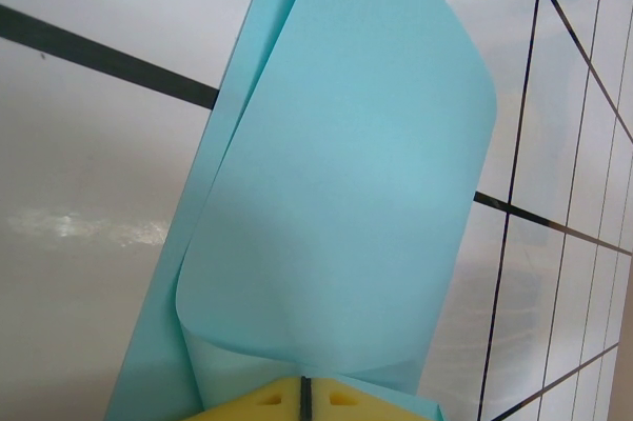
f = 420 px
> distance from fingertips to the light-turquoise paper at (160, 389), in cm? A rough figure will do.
approx 3 cm
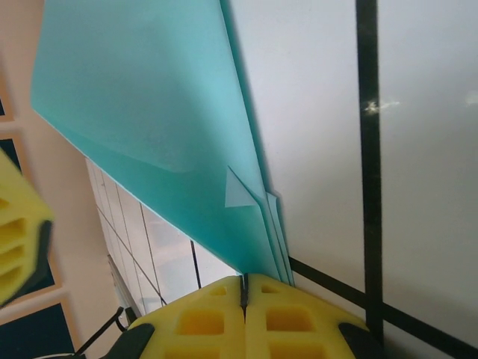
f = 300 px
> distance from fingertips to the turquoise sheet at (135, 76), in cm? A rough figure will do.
approx 9 cm
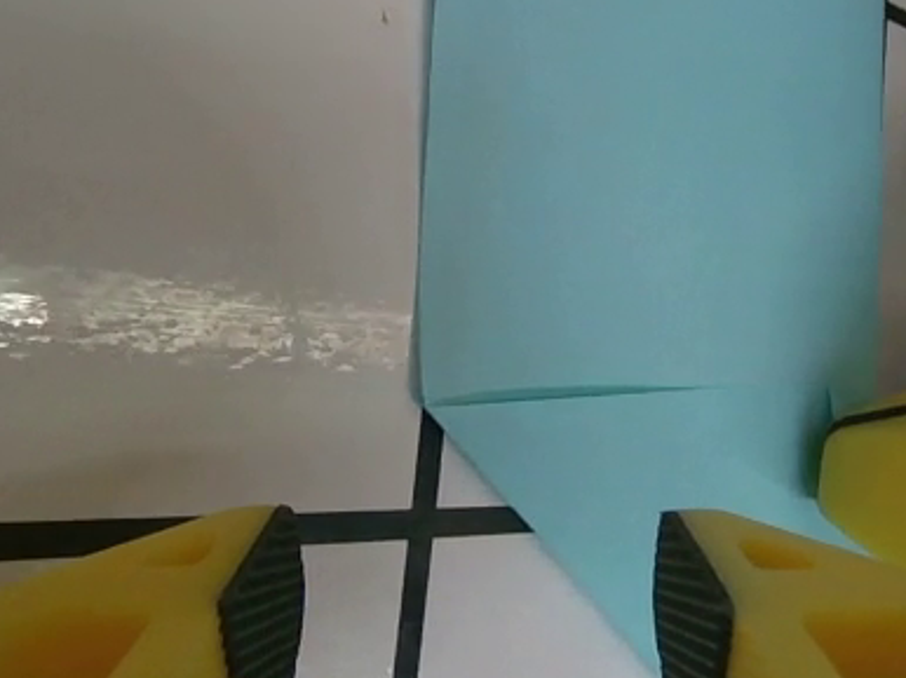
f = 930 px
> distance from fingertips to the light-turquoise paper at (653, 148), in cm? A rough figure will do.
approx 8 cm
